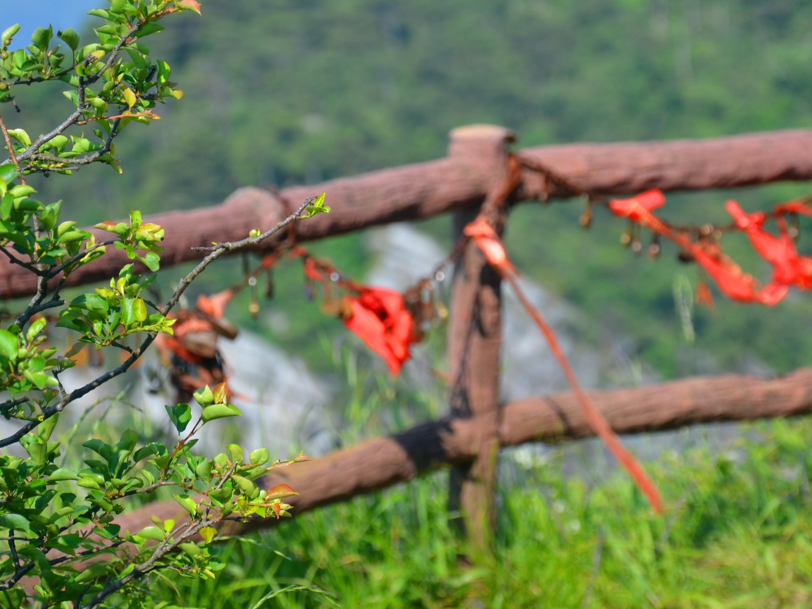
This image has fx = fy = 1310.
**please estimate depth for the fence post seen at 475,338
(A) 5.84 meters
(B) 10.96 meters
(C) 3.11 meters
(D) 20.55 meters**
C

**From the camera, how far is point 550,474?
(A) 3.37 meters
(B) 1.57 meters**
A

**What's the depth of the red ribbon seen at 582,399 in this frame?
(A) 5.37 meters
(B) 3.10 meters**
B

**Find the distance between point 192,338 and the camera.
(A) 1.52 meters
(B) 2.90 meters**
B

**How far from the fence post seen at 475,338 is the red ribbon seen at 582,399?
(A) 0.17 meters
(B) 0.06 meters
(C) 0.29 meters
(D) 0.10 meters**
C

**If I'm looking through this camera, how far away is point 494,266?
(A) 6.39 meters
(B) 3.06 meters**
B

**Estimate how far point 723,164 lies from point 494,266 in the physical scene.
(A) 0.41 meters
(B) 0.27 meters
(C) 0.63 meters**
C

